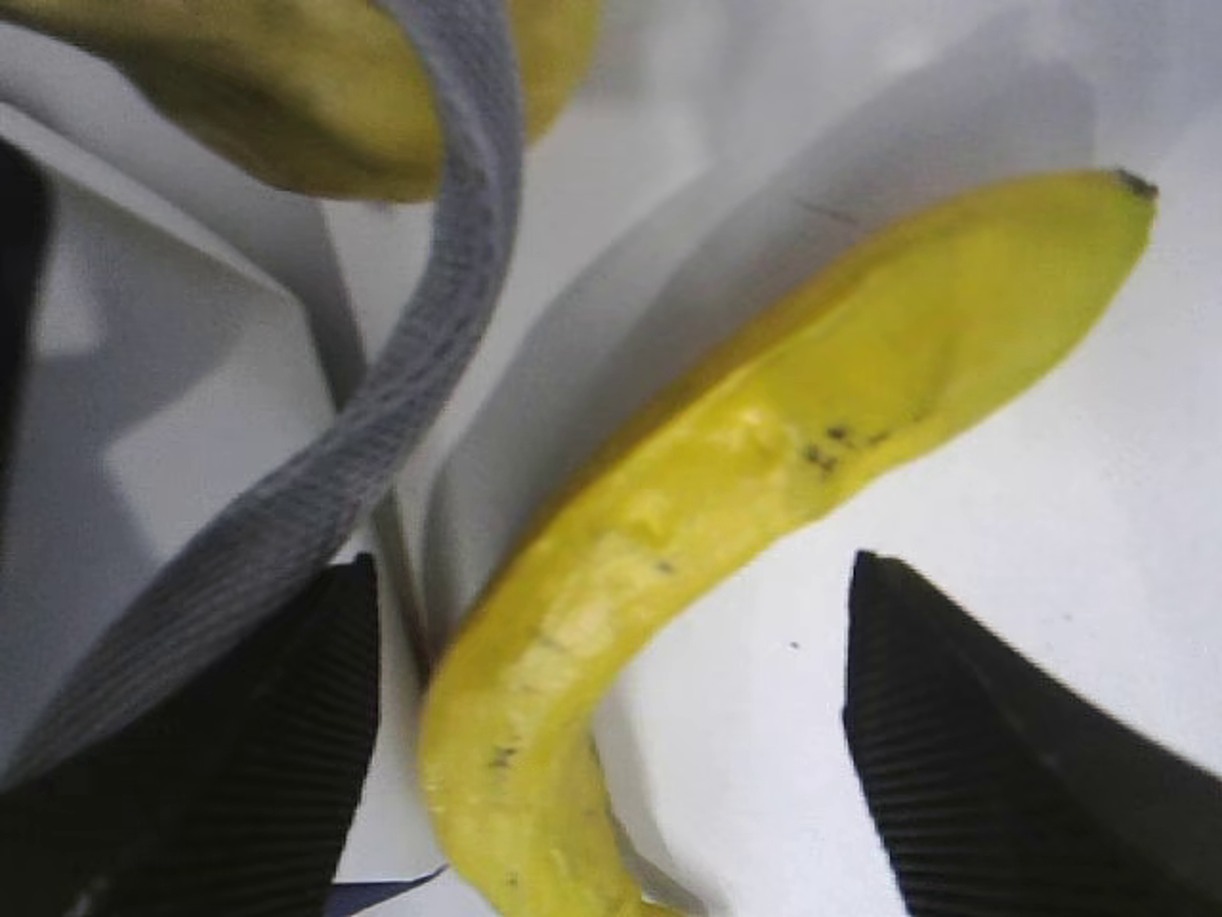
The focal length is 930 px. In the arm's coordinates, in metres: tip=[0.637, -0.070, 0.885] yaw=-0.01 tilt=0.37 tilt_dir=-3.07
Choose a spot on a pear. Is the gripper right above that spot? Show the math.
Pear: at (287, 96)
Where the gripper would land: (672, 506)
Error right in the image ≈ -0.048 m
Error up in the image ≈ 0.061 m
Image right, in the arm's axes = (cos(yaw), sin(yaw)) = (cos(-0.01), sin(-0.01)) = (1.000, -0.010)
Image up, in the arm's axes = (-sin(yaw), cos(yaw)) = (0.010, 1.000)
Move = error right × image right + error up × image up = -0.048 × (1.000, -0.010) + 0.061 × (0.010, 1.000) = (-0.047, 0.061) m
Goal = tip + move = (0.637, -0.070) + (-0.047, 0.061) = (0.590, -0.009) m
Length of the move = √((-0.047)² + 0.061²) = 0.077 m
Lined up (within 0.02 m)? 0.077 ≥ 0.02, so no
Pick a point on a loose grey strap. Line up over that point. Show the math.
Loose grey strap: at (382, 404)
Where the gripper would land: (672, 506)
Error right in the image ≈ -0.022 m
Error up in the image ≈ 0.032 m
Image right, in the arm's axes = (cos(yaw), sin(yaw)) = (cos(-0.01), sin(-0.01)) = (1.000, -0.010)
Image up, in the arm's axes = (-sin(yaw), cos(yaw)) = (0.010, 1.000)
Move = error right × image right + error up × image up = -0.022 × (1.000, -0.010) + 0.032 × (0.010, 1.000) = (-0.022, 0.032) m
Goal = tip + move = (0.637, -0.070) + (-0.022, 0.032) = (0.615, -0.038) m
Length of the move = √((-0.022)² + 0.032²) = 0.039 m
Lined up to begin with (within 0.02 m)? 0.039 ≥ 0.02, so no
